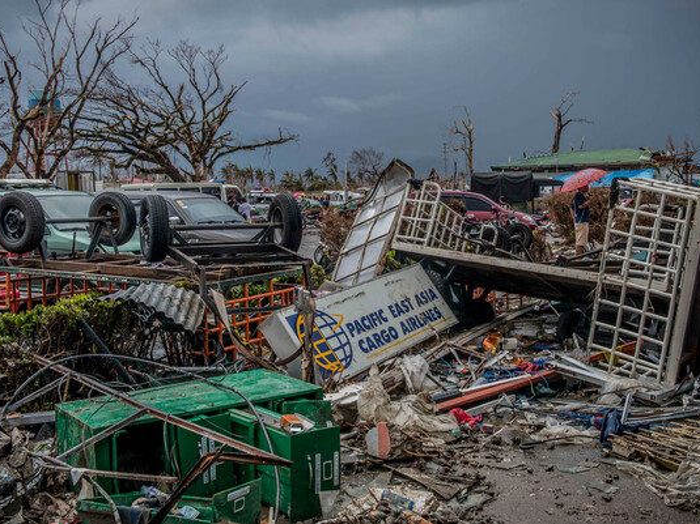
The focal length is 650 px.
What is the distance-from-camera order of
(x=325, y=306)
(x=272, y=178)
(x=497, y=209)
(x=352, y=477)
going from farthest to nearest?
(x=272, y=178) > (x=497, y=209) > (x=325, y=306) > (x=352, y=477)

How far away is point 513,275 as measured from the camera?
9.88 meters

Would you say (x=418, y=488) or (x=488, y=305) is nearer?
(x=418, y=488)

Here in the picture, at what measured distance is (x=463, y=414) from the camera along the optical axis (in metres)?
6.65

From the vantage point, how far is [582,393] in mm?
7620

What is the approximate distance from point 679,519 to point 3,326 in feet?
20.6

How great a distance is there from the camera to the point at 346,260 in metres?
12.0

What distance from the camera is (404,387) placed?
24.7 feet

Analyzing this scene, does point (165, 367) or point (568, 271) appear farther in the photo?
point (568, 271)

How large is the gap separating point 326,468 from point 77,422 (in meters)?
1.66

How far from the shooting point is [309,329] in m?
5.86

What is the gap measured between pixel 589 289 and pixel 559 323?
723 mm

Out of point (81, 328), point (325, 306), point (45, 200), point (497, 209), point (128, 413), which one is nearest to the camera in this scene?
point (128, 413)

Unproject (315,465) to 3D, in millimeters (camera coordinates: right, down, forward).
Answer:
(-227, 1362, 4369)

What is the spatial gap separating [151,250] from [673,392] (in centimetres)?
590

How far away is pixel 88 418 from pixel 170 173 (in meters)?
24.6

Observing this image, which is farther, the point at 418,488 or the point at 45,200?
the point at 45,200

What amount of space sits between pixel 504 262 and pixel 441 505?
17.1 feet

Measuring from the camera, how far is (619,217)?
1639 cm

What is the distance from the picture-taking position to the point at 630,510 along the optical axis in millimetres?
4806

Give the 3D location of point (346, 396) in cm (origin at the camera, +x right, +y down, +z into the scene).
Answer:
(-4, 135, 653)

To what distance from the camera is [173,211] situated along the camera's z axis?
38.9 feet

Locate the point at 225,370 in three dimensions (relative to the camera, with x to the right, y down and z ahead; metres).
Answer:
(-1.14, 1.00, 6.02)
